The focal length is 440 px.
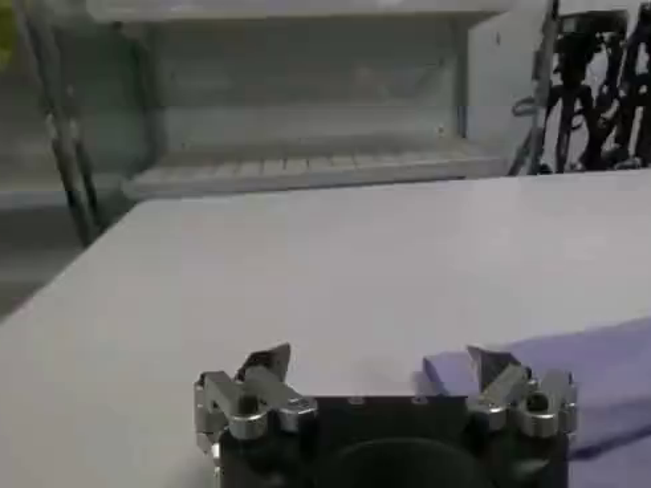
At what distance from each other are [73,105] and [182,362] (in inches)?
30.42

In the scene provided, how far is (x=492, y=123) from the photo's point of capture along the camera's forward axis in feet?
4.407

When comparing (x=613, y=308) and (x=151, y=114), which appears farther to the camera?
(x=151, y=114)

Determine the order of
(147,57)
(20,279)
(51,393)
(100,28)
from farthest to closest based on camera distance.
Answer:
1. (20,279)
2. (147,57)
3. (100,28)
4. (51,393)

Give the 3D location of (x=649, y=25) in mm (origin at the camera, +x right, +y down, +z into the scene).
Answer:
(840, -566, 1082)

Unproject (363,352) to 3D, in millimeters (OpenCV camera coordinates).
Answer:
(26, 72, 290)

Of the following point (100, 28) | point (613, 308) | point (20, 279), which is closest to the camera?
point (613, 308)

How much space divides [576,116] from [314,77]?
0.734m

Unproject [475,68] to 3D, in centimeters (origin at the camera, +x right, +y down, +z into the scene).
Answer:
(45.0, -52.6, 128.7)

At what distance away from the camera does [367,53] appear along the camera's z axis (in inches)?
50.54

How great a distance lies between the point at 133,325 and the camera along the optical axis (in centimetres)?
34.0

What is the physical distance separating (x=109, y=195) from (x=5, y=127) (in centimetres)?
59.0

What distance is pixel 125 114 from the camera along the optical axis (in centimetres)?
111.1

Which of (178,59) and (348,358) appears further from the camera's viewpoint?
(178,59)

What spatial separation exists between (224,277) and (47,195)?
0.792 meters

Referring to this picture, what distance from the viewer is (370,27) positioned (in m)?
1.258

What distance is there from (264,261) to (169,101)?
1.040 metres

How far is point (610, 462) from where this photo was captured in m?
0.189

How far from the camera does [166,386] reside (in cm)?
27.1

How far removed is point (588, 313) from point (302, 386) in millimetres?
220

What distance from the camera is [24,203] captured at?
1.004 meters

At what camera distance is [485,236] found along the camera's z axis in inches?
18.16

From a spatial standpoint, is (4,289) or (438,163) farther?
(4,289)
